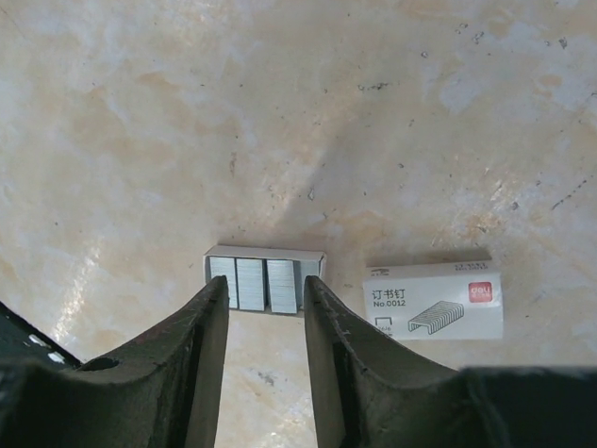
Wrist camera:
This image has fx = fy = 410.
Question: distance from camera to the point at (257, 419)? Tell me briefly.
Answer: About 233 millimeters from the camera.

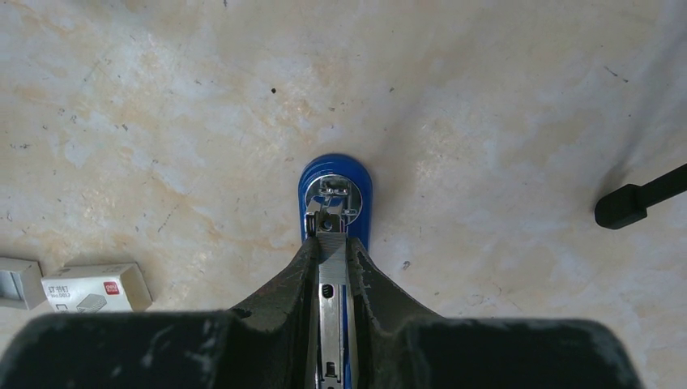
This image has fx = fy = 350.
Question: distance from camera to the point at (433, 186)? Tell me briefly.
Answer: About 174 millimeters from the camera.

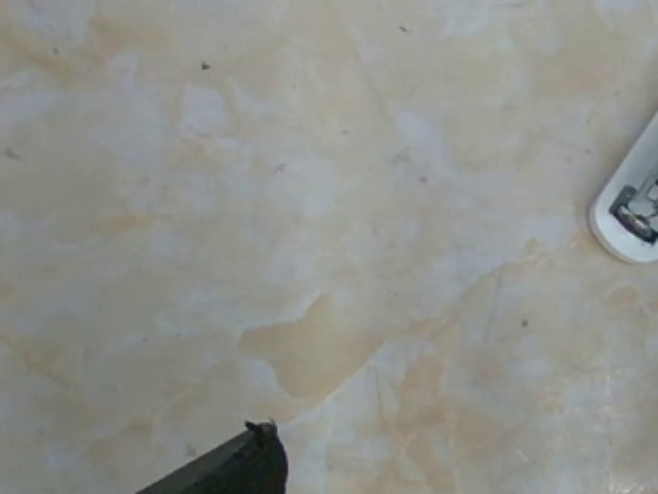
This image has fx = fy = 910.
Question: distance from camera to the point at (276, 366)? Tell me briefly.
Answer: About 286 millimeters from the camera.

